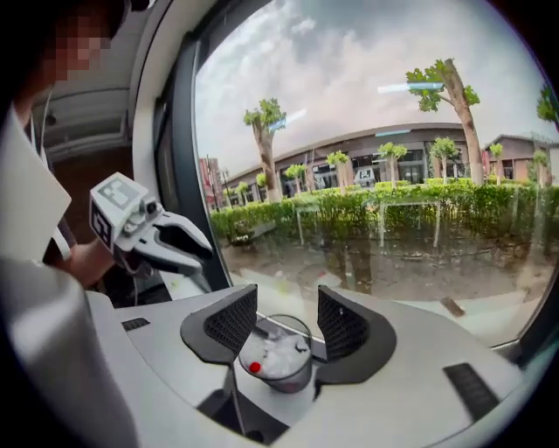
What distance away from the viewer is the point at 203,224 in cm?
64.5

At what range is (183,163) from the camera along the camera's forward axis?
1.766ft

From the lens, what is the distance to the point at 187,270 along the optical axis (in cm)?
15.5

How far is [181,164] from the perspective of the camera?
0.532 metres

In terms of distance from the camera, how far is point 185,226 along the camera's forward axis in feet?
0.640

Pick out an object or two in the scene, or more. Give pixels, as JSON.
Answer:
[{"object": "hedge", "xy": [418, 210]}]

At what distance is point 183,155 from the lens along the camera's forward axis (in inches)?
20.88

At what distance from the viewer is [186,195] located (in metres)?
0.579
